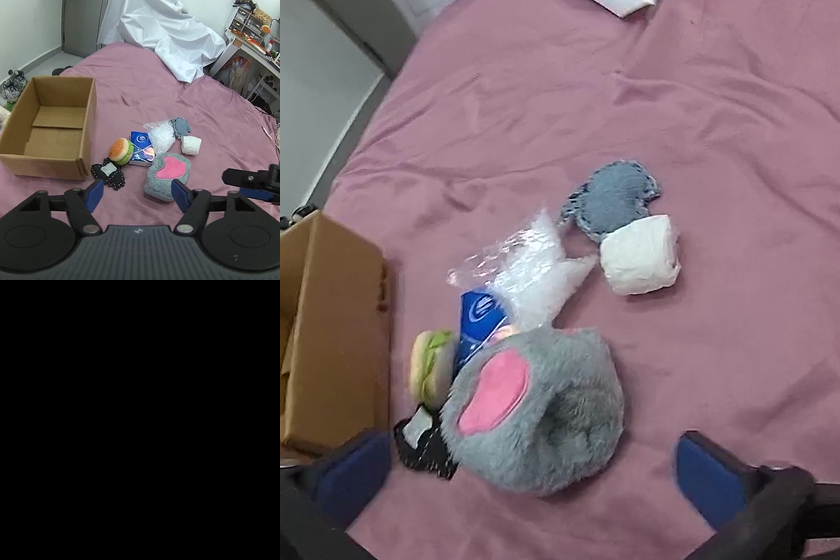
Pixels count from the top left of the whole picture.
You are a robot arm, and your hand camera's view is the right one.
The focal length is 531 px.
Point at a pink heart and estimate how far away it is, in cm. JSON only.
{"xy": [494, 393], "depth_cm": 25.9}
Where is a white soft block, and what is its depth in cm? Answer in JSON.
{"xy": [641, 264], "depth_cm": 29.2}
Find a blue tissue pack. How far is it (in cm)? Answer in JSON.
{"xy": [479, 317], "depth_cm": 35.4}
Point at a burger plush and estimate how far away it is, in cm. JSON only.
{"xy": [433, 366], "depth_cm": 33.0}
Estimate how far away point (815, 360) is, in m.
0.234
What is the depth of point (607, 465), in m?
0.276
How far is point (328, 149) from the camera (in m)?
1.554
